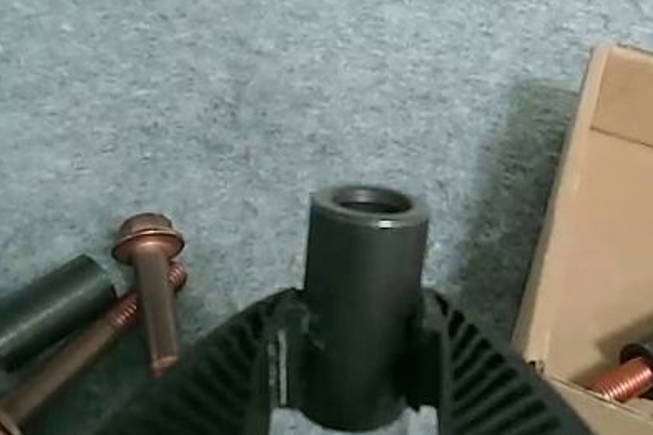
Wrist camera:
What's the end-to-end length of the black sleeve located at (363, 293), in meters? Number only.
0.041
How wide does the hand have to open to take the black sleeve located at (363, 293), in meters? Number only.
0.018
How far is the black sleeve located at (363, 293) from me, looking through this camera, in meters? Number only.
0.117
